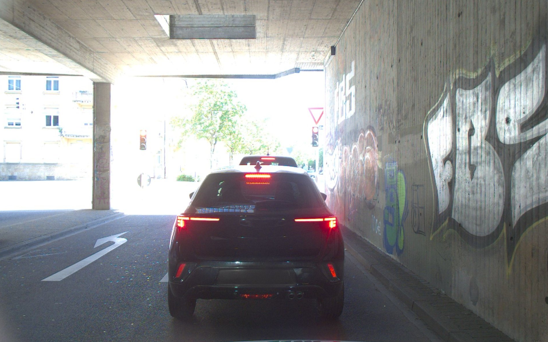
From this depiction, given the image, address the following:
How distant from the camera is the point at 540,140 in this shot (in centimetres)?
369

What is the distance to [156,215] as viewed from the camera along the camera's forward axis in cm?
1490

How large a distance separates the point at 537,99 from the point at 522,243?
1.15m

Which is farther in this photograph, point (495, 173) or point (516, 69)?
point (495, 173)

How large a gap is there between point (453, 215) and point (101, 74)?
39.8 ft

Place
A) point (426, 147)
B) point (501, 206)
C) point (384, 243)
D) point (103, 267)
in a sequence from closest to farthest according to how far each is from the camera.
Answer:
point (501, 206) < point (426, 147) < point (103, 267) < point (384, 243)

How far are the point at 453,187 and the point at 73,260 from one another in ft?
19.7

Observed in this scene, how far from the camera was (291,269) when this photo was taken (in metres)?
4.29

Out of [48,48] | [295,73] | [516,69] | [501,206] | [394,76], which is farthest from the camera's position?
[295,73]

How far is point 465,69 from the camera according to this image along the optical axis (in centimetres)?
501

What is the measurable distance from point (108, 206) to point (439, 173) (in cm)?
1222

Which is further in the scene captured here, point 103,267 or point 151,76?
point 151,76

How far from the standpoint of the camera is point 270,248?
14.0 feet

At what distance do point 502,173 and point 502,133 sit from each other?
1.16 feet

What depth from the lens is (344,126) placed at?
12233 millimetres

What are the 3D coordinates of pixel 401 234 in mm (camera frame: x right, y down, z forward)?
(1986, 940, 7250)

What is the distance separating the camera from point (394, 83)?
7.65 meters

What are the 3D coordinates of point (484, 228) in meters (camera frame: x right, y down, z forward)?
(2.08, 0.55, 4.59)

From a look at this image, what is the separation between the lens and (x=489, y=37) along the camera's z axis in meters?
4.52

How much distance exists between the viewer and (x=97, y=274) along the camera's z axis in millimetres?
6738

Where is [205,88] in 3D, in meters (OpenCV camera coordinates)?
(-8.03, -9.16, 54.21)

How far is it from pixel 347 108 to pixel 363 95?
1.68 metres

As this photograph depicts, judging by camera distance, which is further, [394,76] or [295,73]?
[295,73]
